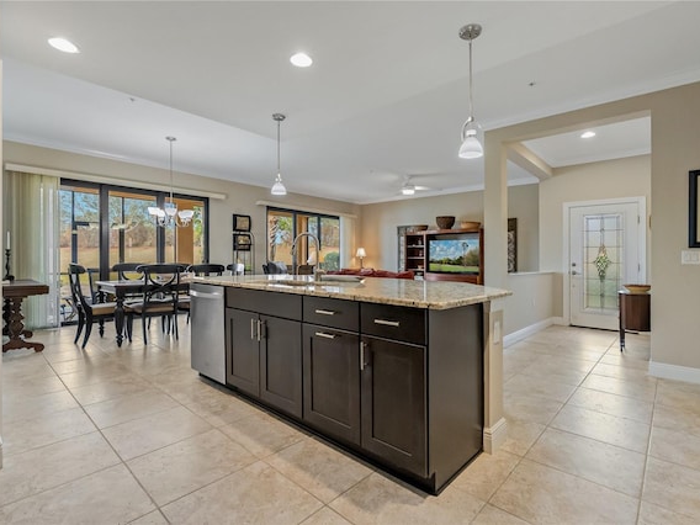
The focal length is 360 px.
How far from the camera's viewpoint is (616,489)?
1.64 meters

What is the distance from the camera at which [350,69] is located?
2.78 metres

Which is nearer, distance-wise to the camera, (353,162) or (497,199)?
(497,199)

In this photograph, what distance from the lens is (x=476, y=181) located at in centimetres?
761

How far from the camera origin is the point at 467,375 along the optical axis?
6.05ft

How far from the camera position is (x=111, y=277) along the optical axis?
19.0 feet

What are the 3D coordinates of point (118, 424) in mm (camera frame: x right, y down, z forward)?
(-1480, 1037, 2267)

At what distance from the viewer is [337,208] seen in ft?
31.7

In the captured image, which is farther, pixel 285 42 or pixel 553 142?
pixel 553 142

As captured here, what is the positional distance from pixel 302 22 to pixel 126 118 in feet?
9.76

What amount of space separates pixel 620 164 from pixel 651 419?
430 centimetres

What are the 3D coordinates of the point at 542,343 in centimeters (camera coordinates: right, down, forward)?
(243, 102, 449)

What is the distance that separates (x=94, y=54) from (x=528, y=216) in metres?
7.11

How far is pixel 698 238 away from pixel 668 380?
49.1 inches

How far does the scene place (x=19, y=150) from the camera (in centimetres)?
479

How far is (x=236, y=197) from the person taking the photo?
7303 mm

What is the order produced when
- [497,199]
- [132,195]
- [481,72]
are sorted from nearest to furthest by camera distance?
[481,72], [497,199], [132,195]

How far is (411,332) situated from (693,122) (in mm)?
3345

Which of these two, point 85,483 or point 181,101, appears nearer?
point 85,483

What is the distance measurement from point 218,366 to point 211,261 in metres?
4.39

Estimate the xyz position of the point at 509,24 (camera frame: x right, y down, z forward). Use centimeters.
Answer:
(100, -149, 222)

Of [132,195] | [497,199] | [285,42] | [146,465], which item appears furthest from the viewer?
[132,195]

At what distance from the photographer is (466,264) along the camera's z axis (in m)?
7.85
